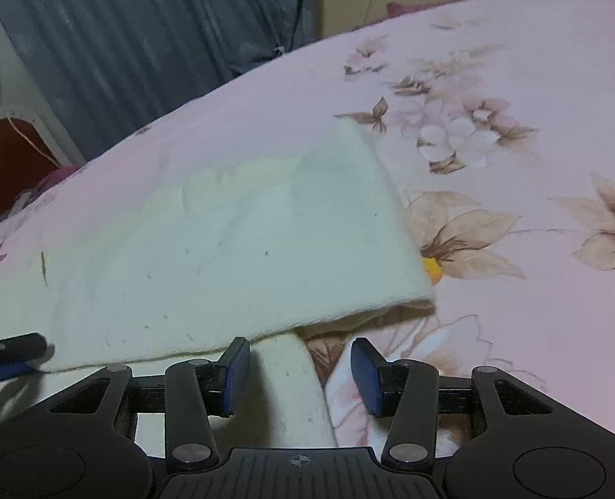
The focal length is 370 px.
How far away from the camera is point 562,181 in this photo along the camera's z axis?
0.174 meters

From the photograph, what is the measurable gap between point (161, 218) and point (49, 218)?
0.229 metres

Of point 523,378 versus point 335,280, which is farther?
point 335,280

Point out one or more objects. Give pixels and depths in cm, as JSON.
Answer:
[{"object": "pale cloth", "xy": [226, 252], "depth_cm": 21.0}, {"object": "pink bedspread", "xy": [547, 113], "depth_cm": 21.6}]

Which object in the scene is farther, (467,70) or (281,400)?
(467,70)

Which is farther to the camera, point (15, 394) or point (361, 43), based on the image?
point (361, 43)

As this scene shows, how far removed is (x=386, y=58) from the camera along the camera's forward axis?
35.9 centimetres

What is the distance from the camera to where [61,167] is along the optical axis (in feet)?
4.646

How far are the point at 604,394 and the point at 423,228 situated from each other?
0.125 metres

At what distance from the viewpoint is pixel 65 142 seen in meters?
1.352

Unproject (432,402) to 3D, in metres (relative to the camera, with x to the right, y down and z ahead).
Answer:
(0.028, 0.034, 0.075)

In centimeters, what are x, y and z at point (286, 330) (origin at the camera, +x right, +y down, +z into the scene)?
(-0.9, 3.5, 15.7)

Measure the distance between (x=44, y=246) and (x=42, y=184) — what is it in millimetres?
1434

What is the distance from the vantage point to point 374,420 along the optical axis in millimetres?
130

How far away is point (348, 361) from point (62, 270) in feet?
0.903

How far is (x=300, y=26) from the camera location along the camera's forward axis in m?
1.251

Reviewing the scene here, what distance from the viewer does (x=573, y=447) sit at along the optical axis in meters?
0.048

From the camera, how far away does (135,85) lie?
4.190 feet
